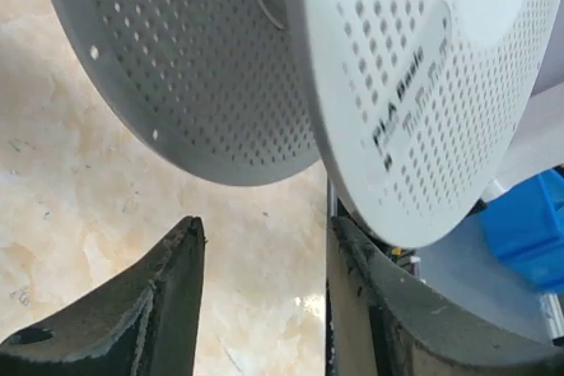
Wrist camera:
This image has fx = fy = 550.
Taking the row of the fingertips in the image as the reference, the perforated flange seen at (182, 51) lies above it.
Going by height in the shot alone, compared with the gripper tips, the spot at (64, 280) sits lower.
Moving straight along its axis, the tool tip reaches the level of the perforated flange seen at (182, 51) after 3.8 centimetres.
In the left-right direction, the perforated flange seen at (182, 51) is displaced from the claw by 2.3 centimetres left.
